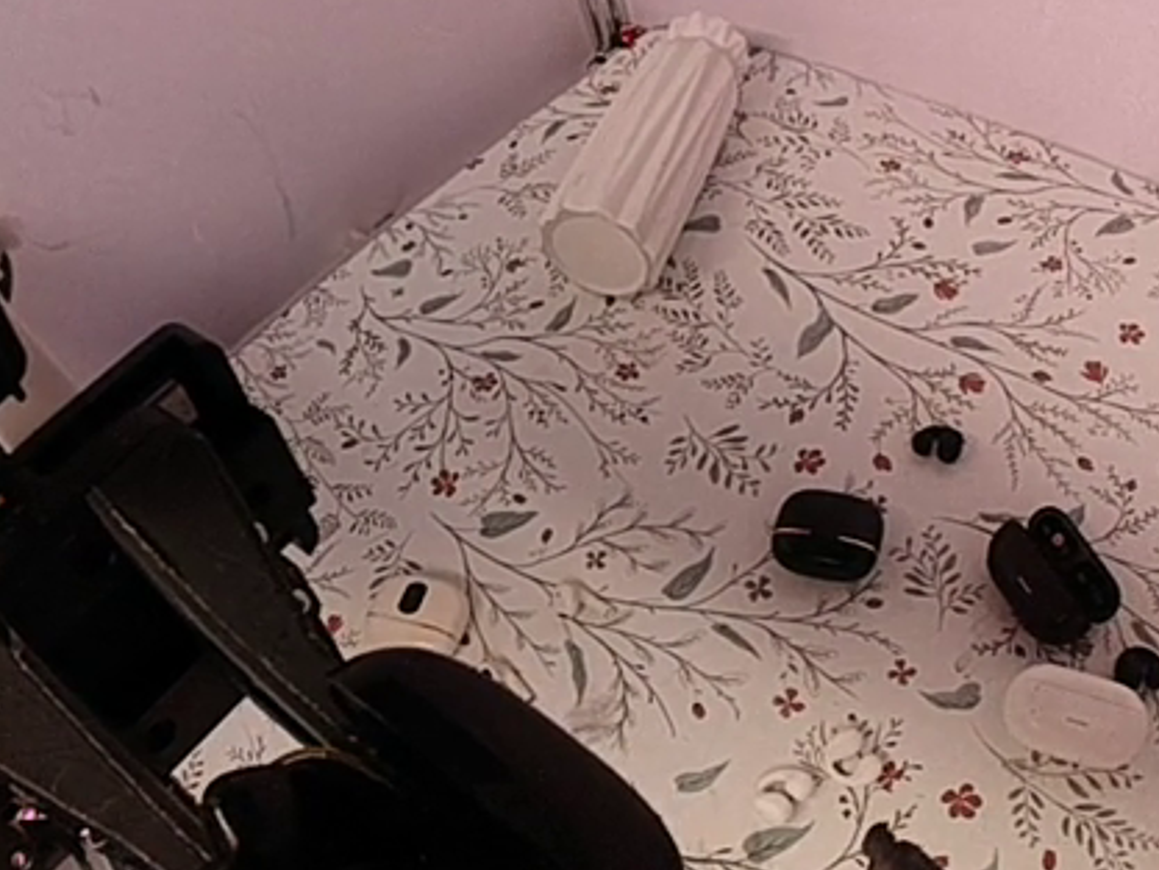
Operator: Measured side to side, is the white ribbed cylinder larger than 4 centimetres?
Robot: yes
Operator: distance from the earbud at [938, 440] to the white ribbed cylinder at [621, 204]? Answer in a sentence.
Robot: Measured point to point, the earbud at [938, 440] and the white ribbed cylinder at [621, 204] are 22.8 centimetres apart.
